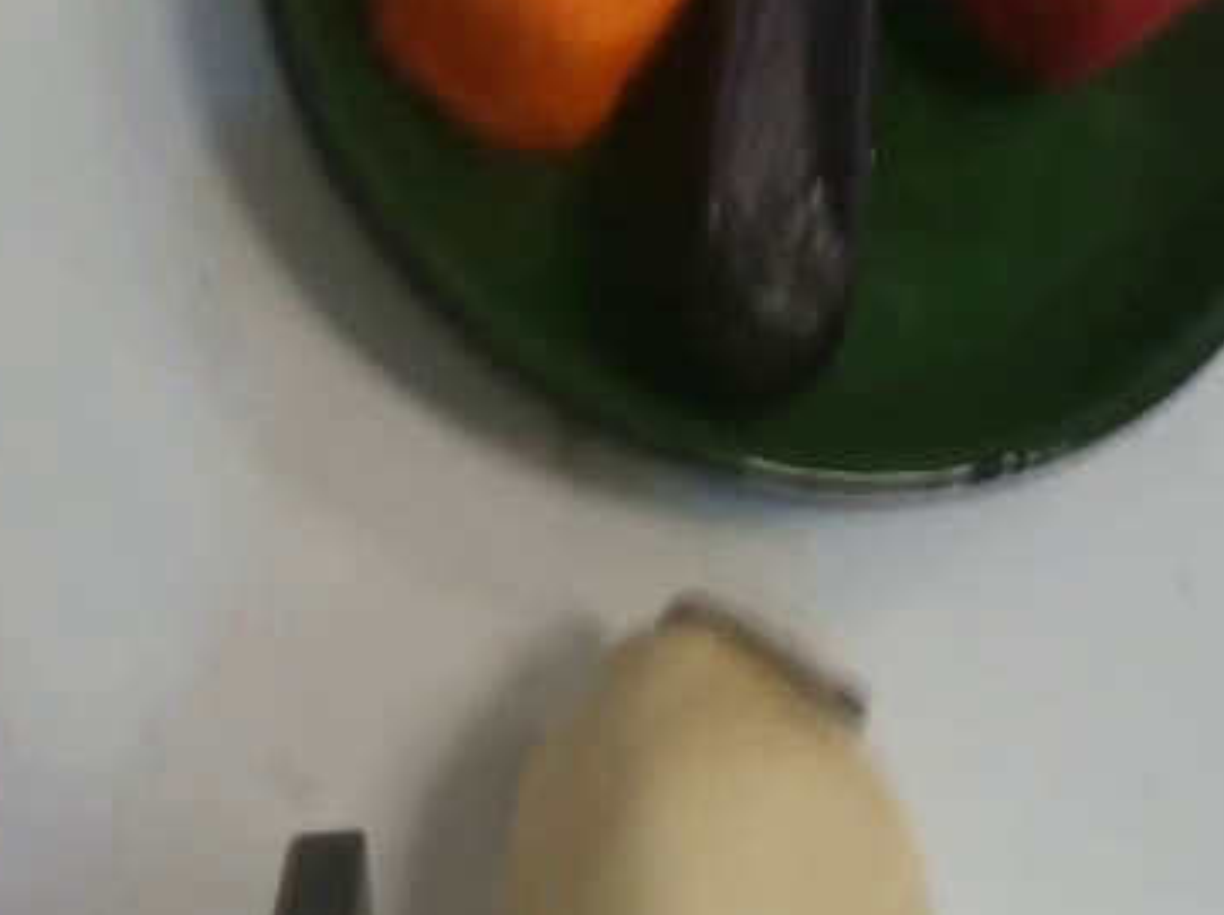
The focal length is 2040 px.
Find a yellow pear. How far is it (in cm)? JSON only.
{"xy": [717, 906], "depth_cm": 32.5}
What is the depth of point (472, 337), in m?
0.375
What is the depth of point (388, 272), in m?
0.400
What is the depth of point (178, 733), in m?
0.370
